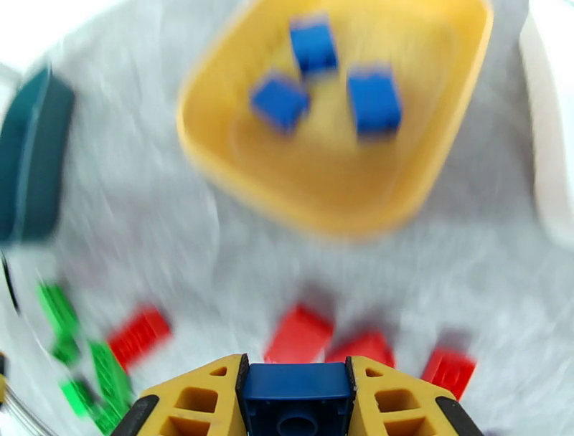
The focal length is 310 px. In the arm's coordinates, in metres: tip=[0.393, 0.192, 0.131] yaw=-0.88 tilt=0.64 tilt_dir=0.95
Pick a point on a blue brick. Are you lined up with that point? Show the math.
Blue brick: pixel (296, 391)
Where the gripper would land, going straight down: (300, 370)
Gap right in the image ≈ 0.004 m
Gap up in the image ≈ 0.003 m
Image right, in the arm's axes = (cos(yaw), sin(yaw)) = (cos(-0.88), sin(-0.88)) = (0.637, -0.771)
Image up, in the arm's axes = (-sin(yaw), cos(yaw)) = (0.771, 0.637)
Move = gap right * image right + gap up * image up = 0.004 * (0.637, -0.771) + 0.003 * (0.771, 0.637) = (0.005, -0.001) m
Target = tip + move = (0.393, 0.192) + (0.005, -0.001) = (0.398, 0.191) m
Distance to move = sqrt(0.005^2 + (-0.001)^2) = 0.005 m
Lined up (within 0.02 m)? 0.005 < 0.02, so yes
